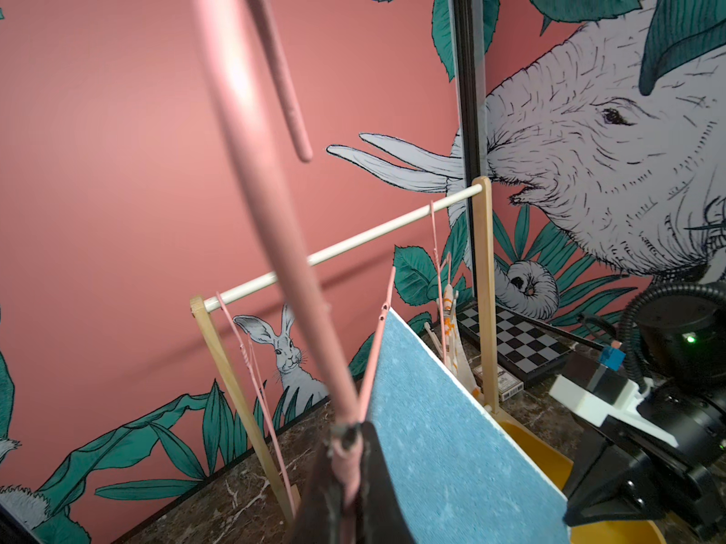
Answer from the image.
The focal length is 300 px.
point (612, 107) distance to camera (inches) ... 25.1
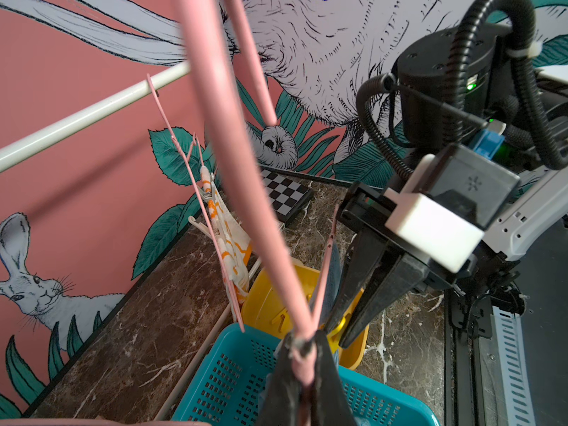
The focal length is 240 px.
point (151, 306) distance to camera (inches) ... 23.9
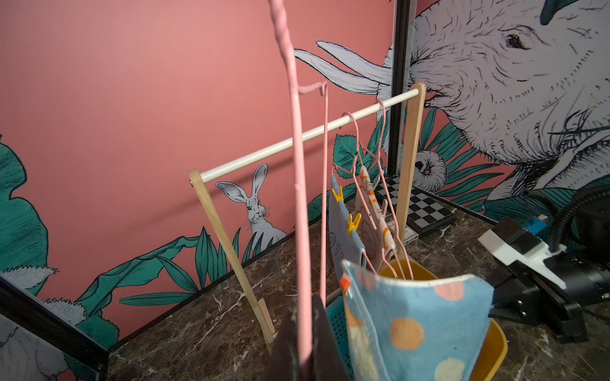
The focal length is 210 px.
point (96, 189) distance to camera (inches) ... 18.4
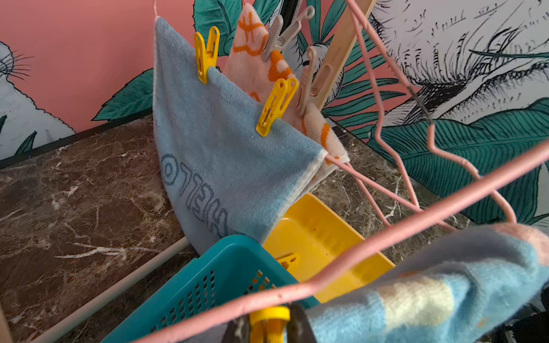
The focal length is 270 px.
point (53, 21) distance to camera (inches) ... 14.3
